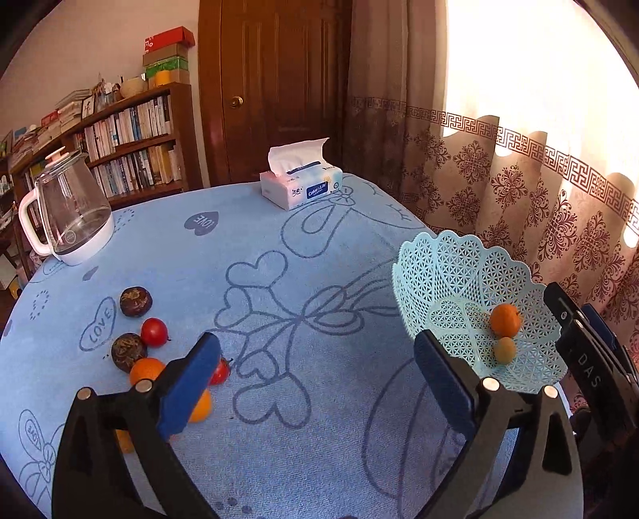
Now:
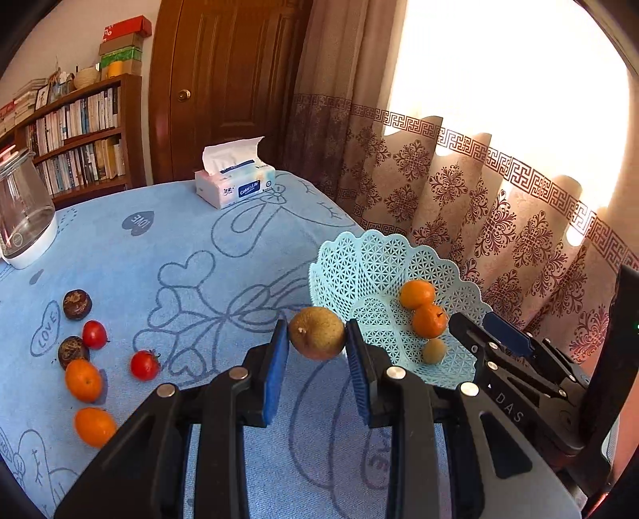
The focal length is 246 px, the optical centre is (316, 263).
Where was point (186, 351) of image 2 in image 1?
[257, 352]
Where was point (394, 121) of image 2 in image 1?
[451, 122]
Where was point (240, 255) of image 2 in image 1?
[313, 256]
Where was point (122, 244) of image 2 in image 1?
[184, 243]
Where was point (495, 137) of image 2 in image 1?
[549, 135]
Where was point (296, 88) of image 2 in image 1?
[350, 92]
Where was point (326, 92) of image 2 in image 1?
[380, 94]
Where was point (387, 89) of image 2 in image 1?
[441, 89]
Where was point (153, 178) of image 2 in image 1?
[211, 182]
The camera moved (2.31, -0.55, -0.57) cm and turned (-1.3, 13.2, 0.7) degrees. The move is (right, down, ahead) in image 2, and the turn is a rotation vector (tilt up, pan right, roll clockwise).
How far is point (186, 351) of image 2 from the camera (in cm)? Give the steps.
Same point in image 1: (257, 352)
Lens distortion: too large to triangulate
Depth by eye ≈ 19.5 cm
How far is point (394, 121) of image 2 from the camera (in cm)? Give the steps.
Same point in image 1: (451, 122)
Lens distortion: too large to triangulate
Depth by eye ≈ 64.6 cm
